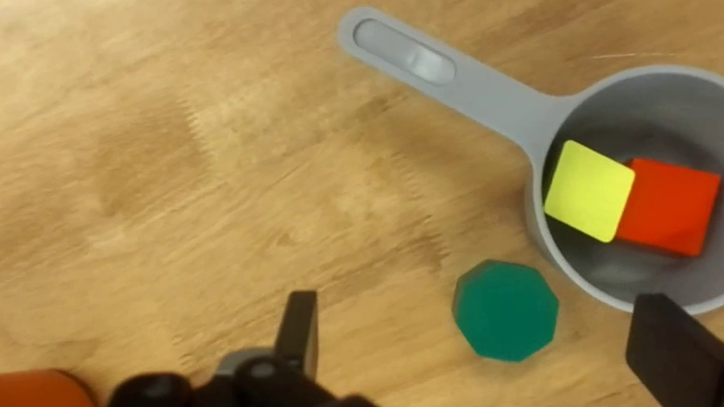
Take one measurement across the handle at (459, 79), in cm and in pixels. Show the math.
True size ~ 8.5 cm
Endpoints: (347, 13), (551, 134)
Apparent size = sqrt((551 - 347)**2 + (134 - 13)**2) = 237 px
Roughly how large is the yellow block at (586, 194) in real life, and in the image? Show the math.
True size ~ 2.9 cm
Endpoints: (575, 228), (601, 155)
Apparent size = sqrt((601 - 575)**2 + (228 - 155)**2) = 77 px
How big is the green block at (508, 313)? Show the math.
True size ~ 4.0 cm
Endpoints: (476, 265), (534, 352)
Apparent size = sqrt((534 - 476)**2 + (352 - 265)**2) = 105 px
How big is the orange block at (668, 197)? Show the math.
True size ~ 3.2 cm
Endpoints: (658, 247), (676, 166)
Apparent size = sqrt((676 - 658)**2 + (247 - 166)**2) = 83 px
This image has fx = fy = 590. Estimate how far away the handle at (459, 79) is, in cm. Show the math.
Depth = focal length * true size / apparent size = 590 * 8.5 / 237 = 21.2 cm
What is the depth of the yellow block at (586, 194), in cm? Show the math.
Depth = focal length * true size / apparent size = 590 * 2.9 / 77 = 22.2 cm
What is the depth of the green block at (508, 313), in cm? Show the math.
Depth = focal length * true size / apparent size = 590 * 4.0 / 105 = 22.5 cm
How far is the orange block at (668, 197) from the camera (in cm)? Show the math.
Depth = focal length * true size / apparent size = 590 * 3.2 / 83 = 22.7 cm
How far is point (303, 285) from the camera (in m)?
0.271
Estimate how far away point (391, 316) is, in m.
0.267
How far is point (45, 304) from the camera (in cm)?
28.3
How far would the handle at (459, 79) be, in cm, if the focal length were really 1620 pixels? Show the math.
Depth = focal length * true size / apparent size = 1620 * 8.5 / 237 = 58.1 cm
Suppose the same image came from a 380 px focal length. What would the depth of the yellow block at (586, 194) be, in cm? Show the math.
Depth = focal length * true size / apparent size = 380 * 2.9 / 77 = 14.3 cm
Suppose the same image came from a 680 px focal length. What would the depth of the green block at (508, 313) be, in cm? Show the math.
Depth = focal length * true size / apparent size = 680 * 4.0 / 105 = 25.9 cm
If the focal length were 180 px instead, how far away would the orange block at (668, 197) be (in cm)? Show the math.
Depth = focal length * true size / apparent size = 180 * 3.2 / 83 = 6.9 cm
